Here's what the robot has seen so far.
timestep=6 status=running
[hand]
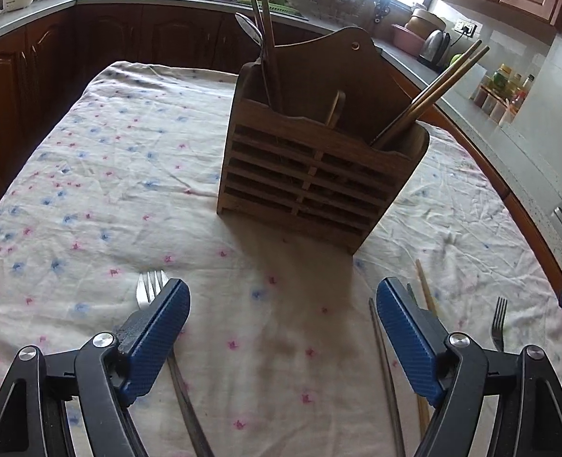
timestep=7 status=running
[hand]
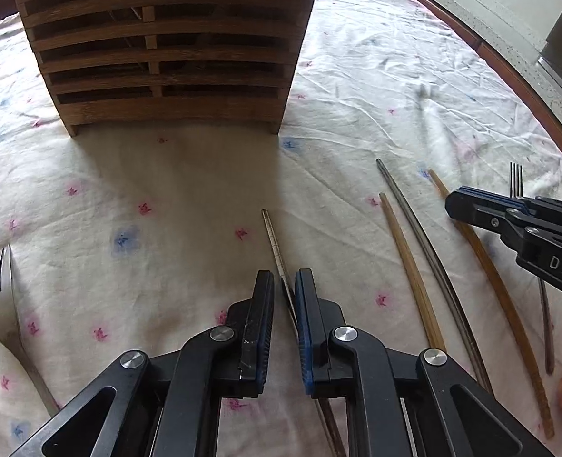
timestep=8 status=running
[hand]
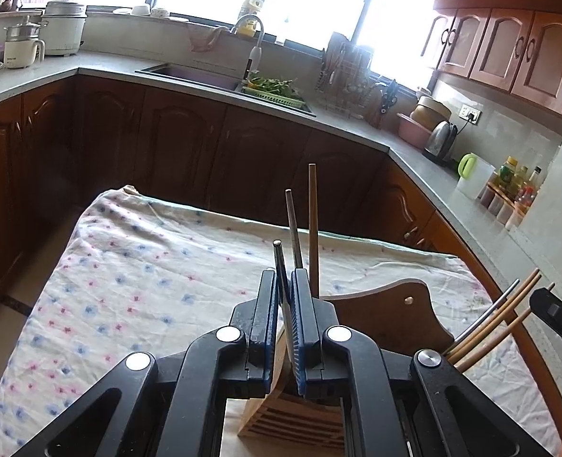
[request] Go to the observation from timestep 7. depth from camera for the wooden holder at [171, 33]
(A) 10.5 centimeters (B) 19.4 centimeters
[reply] A
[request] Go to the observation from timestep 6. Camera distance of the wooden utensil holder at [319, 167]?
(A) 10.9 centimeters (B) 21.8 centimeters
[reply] B
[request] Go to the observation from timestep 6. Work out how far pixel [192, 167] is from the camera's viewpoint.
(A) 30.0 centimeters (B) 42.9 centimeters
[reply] A
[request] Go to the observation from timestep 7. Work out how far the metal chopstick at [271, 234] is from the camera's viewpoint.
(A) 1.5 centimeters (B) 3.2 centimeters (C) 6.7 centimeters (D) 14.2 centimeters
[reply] D
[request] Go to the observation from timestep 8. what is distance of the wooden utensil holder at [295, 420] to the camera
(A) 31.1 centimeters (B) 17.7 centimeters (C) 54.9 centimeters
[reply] B
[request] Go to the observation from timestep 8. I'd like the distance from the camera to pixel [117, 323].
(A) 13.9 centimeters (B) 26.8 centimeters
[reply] B
